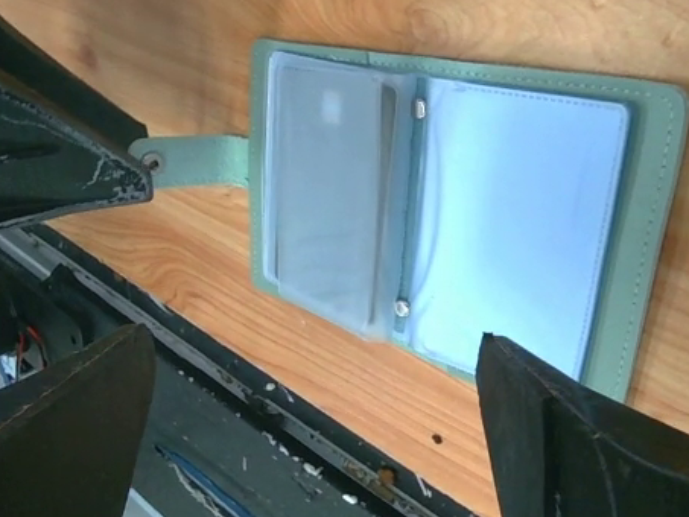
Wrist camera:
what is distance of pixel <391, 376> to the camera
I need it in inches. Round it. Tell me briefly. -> Estimated at 10 in.
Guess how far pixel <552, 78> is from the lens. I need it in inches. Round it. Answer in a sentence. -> It's 7 in away.
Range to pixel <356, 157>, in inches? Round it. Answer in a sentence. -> It's roughly 9 in from the lens.
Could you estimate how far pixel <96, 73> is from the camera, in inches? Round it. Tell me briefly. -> Close to 13 in.
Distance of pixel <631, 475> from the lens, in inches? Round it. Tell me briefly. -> 3 in from the camera.
